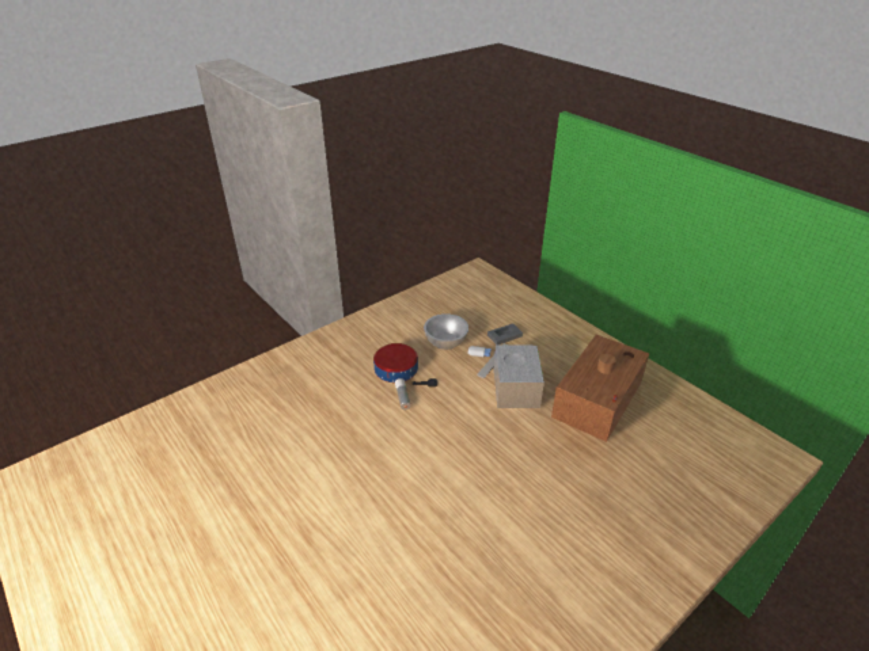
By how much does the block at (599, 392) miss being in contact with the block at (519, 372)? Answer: 2.6 centimeters.
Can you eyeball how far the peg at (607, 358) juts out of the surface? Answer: 2.3 centimeters.
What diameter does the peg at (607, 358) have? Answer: 2.8 centimeters.
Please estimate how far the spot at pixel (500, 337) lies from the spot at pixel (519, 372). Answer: 17.6 centimeters.
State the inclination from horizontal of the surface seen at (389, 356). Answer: 0 deg.
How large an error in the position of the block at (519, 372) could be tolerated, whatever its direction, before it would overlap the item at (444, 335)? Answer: 8.3 centimeters.
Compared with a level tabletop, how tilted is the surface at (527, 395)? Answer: 90 deg.
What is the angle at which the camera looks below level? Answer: 38 deg.
